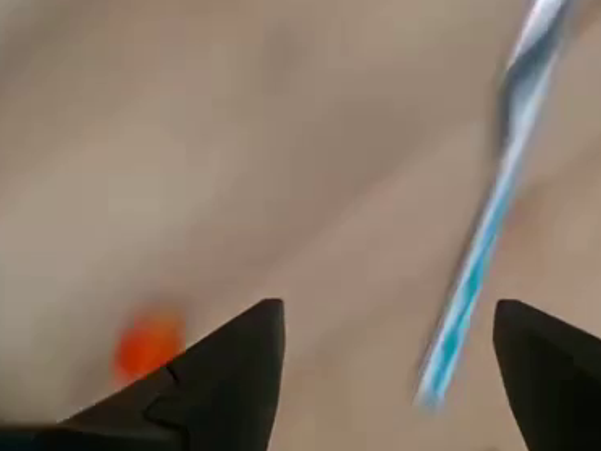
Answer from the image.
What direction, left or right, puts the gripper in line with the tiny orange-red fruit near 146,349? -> left
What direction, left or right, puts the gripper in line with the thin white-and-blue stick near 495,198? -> right
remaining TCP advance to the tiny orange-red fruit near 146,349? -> approx. 0.11 m
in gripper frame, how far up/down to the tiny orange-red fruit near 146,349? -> down: 0.07 m
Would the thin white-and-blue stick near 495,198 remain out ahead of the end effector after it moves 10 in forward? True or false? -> false
